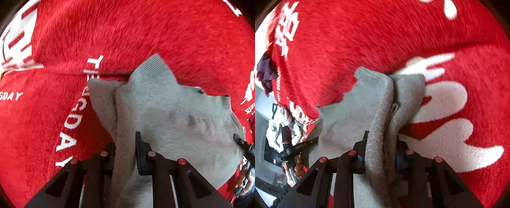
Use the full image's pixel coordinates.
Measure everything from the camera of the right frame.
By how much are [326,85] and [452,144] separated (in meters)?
0.28

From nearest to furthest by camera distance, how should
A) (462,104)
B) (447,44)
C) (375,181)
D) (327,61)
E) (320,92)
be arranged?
(375,181) < (462,104) < (447,44) < (327,61) < (320,92)

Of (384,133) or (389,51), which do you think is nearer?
(384,133)

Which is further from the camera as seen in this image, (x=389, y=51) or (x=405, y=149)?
(x=389, y=51)

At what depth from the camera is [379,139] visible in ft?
0.29

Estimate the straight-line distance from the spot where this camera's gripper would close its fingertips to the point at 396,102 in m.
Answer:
0.05

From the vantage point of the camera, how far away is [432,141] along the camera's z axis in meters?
0.09

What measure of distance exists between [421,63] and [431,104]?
10.5 centimetres

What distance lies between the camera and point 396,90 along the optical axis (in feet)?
0.46

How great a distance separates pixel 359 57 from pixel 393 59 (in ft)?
0.20

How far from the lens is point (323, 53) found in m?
0.16

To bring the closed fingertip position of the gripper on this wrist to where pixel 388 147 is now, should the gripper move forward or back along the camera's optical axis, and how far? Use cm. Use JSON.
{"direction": "back", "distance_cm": 3.7}

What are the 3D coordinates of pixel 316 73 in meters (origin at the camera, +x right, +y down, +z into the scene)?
(-0.170, -0.093, 0.208)

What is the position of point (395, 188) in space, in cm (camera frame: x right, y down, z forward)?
(1.7, 8.6, 7.9)

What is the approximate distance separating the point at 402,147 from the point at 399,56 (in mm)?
142

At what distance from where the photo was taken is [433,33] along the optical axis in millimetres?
101

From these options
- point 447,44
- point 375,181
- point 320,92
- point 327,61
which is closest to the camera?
point 375,181

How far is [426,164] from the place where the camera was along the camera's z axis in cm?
6.6

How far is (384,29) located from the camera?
11.1 cm

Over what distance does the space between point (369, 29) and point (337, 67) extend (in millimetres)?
103

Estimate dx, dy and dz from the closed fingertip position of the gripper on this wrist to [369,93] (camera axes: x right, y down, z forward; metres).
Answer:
(-0.024, -0.066, 0.067)

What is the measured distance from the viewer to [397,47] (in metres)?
0.13

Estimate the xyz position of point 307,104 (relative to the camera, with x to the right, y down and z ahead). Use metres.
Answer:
(-0.359, -0.021, 0.387)

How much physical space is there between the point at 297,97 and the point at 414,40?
526mm

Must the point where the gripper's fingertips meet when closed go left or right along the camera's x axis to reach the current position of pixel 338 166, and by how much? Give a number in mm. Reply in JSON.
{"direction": "left", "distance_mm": 33}

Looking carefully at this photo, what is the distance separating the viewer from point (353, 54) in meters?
0.15
